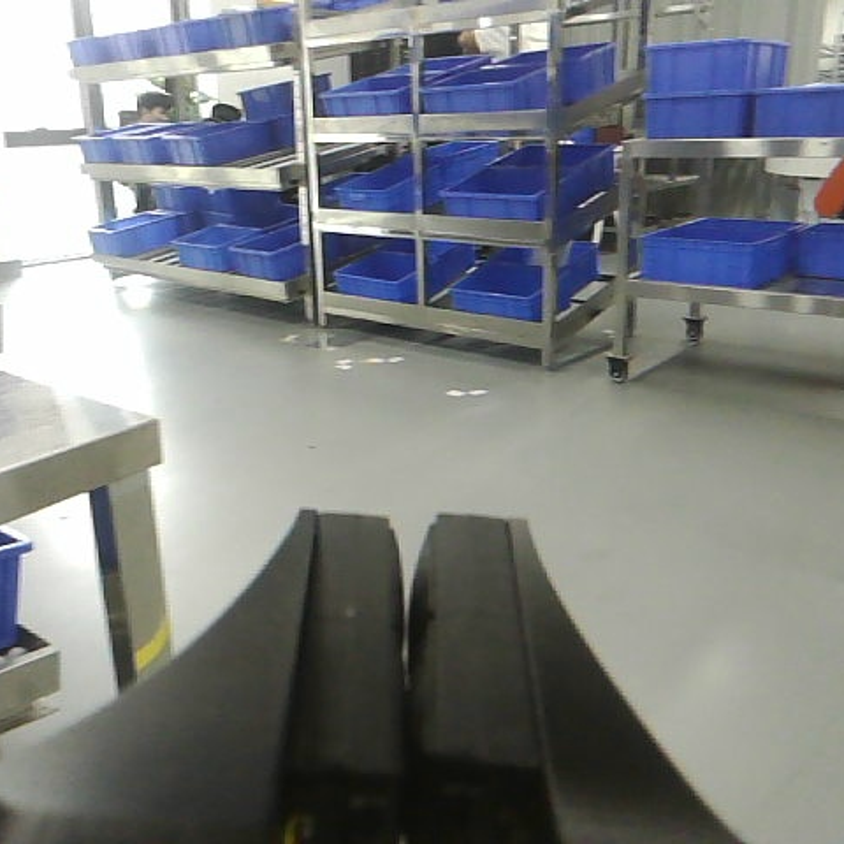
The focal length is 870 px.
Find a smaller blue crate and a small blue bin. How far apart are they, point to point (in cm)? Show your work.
Smaller blue crate: at (832, 250), depth ≈ 288.9 cm
Small blue bin: at (813, 109), depth ≈ 254.2 cm
Difference in the image plane ≈ 42.4 cm
Depth difference = 288.9 - 254.2 = 34.7 cm
Distance = √(difference in the image plane² + depth difference²) = √(42.4² + 34.7²) = 54.8 cm
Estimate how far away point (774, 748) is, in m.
1.322
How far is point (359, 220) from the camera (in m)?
3.626
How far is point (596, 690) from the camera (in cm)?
8.3
